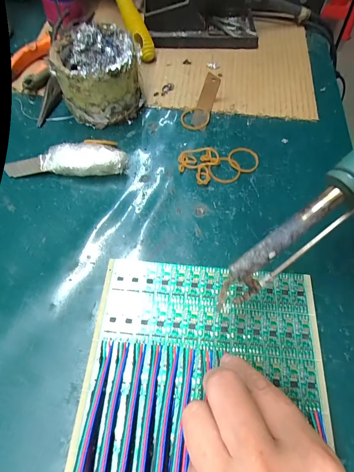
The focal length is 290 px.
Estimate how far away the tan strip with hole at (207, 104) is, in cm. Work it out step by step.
Endpoints: (213, 74), (197, 127)
True span ≈ 6.4 cm
Span in pixels = √((213 - 197)² + (127 - 74)²) = 55 px
Depth = focal length · true span / span in pixels = 290 · 6.4 / 55 = 33.7 cm
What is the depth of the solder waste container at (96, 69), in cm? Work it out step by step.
Endpoints: (96, 22), (96, 128)
True span ≈ 11.0 cm
Span in pixels = 128 - 22 = 106 px
Depth = focal length · true span / span in pixels = 290 · 11.0 / 106 = 30.1 cm
